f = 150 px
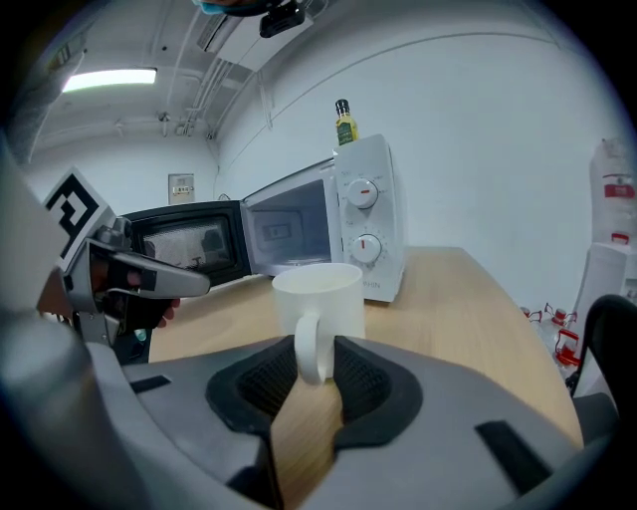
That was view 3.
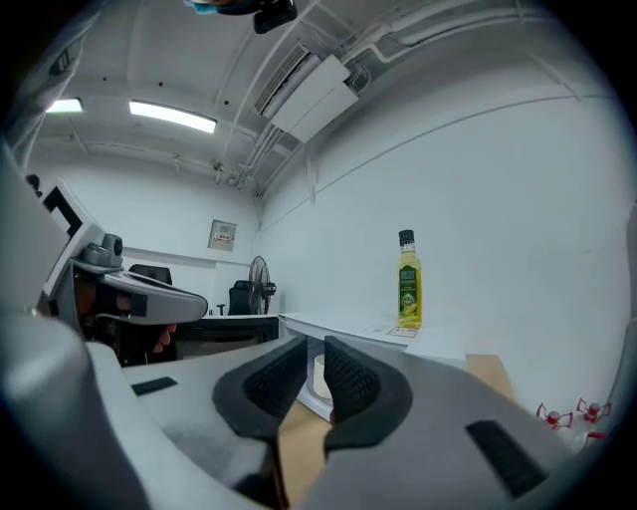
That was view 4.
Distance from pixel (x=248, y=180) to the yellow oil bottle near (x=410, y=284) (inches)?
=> 130.1
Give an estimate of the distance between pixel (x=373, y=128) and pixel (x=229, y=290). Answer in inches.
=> 121.1
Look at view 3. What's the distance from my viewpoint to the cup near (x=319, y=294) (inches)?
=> 4.0
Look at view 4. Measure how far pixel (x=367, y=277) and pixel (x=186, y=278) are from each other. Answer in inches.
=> 108.2
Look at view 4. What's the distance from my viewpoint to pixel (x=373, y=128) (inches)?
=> 44.7
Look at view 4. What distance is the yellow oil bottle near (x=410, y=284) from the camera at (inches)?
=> 10.7
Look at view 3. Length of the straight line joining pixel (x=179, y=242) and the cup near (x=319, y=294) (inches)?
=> 16.5
